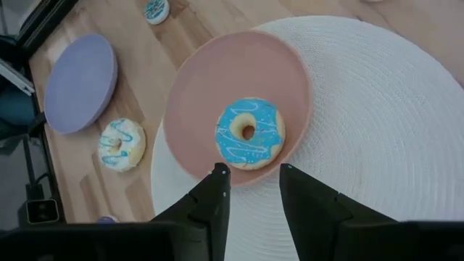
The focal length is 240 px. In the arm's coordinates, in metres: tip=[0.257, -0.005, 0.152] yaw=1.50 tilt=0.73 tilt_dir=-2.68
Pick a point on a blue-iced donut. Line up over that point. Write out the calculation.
Blue-iced donut: at (250, 153)
Going straight down, the gripper lands at: (306, 184)
Gap right in the picture ≈ -0.050 m
Gap up in the picture ≈ 0.033 m
Picture right, in the arm's axes = (cos(yaw), sin(yaw)) = (cos(1.50), sin(1.50)) = (0.071, 0.997)
Picture up, in the arm's axes = (-sin(yaw), cos(yaw)) = (-0.997, 0.071)
Move = gap right * picture right + gap up * picture up = -0.050 * (0.071, 0.997) + 0.033 * (-0.997, 0.071) = (-0.036, -0.048) m
New position = tip + move = (0.257, -0.005) + (-0.036, -0.048) = (0.221, -0.053) m
Distance to move = sqrt((-0.036)^2 + (-0.048)^2) = 0.060 m
Lined up already (within 0.02 m)? 0.060 >= 0.02, so no
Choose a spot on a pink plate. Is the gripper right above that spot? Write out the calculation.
Pink plate: at (245, 65)
Going straight down, the gripper lands at: (306, 184)
Gap right in the picture ≈ -0.065 m
Gap up in the picture ≈ 0.153 m
Picture right, in the arm's axes = (cos(yaw), sin(yaw)) = (cos(1.50), sin(1.50)) = (0.071, 0.997)
Picture up, in the arm's axes = (-sin(yaw), cos(yaw)) = (-0.997, 0.071)
Move = gap right * picture right + gap up * picture up = -0.065 * (0.071, 0.997) + 0.153 * (-0.997, 0.071) = (-0.157, -0.054) m
New position = tip + move = (0.257, -0.005) + (-0.157, -0.054) = (0.100, -0.059) m
Distance to move = sqrt((-0.157)^2 + (-0.054)^2) = 0.166 m
Lined up (within 0.02 m)? 0.166 >= 0.02, so no
